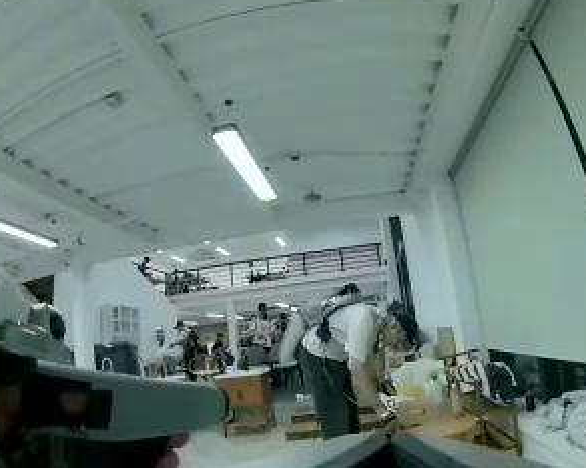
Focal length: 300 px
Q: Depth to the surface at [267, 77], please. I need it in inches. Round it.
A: 88 inches or so.
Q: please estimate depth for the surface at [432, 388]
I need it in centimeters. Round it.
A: It's roughly 204 centimeters from the lens.
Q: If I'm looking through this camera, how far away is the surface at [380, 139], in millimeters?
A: About 2983 millimeters from the camera.
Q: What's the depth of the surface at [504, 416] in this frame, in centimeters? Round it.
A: 151 centimeters from the camera.
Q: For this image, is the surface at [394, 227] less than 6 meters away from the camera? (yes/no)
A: Yes.
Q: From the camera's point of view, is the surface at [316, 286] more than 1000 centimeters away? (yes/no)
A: No.
